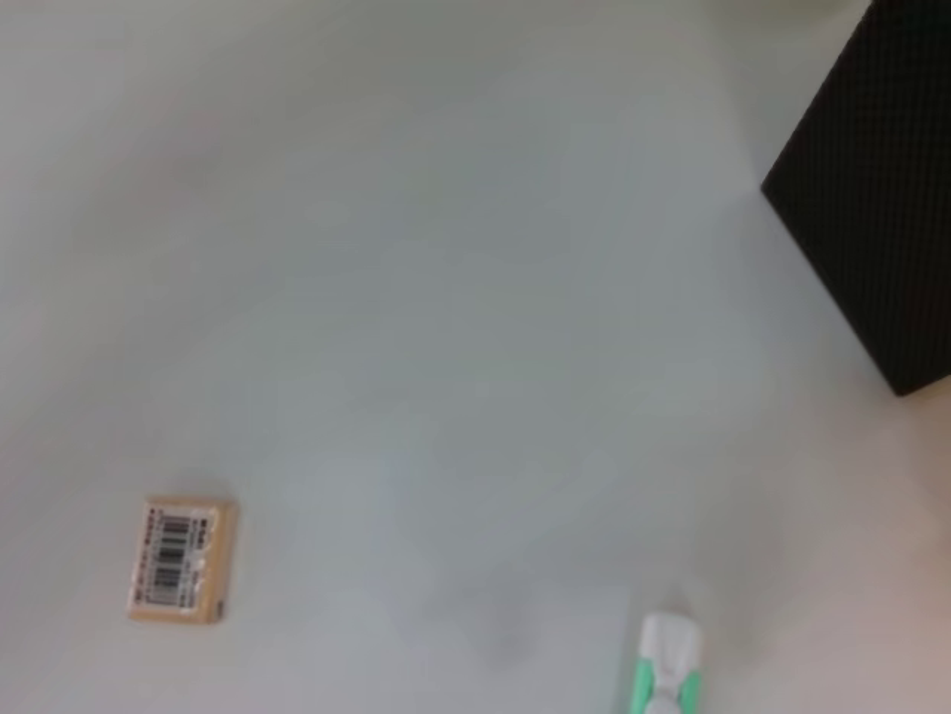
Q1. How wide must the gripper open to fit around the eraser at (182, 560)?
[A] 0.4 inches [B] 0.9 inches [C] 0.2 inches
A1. [B]

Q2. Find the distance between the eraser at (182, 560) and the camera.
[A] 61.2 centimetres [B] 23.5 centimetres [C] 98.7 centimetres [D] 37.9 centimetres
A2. [B]

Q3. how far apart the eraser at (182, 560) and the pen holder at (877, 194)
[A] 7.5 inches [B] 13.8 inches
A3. [A]

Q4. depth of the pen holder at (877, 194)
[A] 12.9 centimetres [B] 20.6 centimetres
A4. [B]

